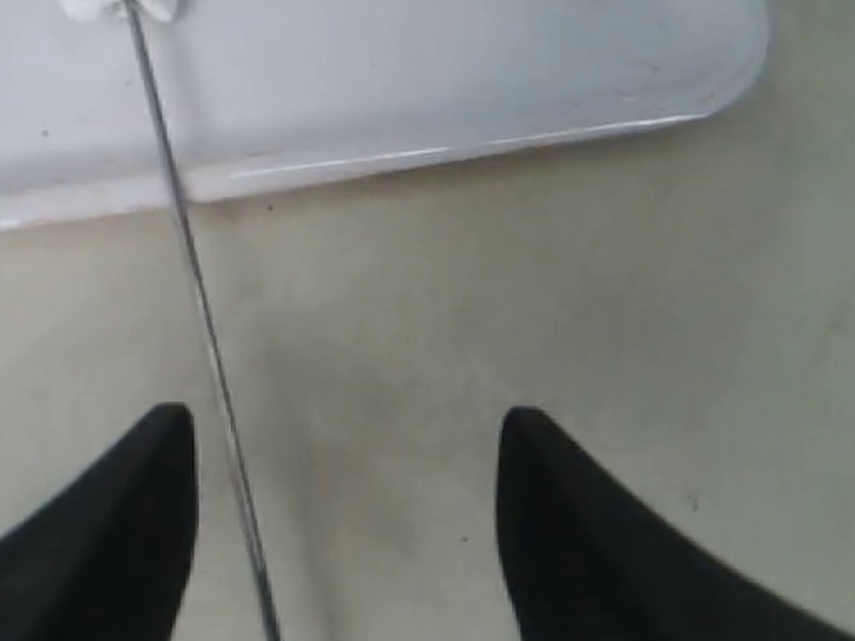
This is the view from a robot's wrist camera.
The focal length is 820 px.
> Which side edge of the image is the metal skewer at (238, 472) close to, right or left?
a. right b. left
b
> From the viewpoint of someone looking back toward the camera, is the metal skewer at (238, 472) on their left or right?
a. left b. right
b
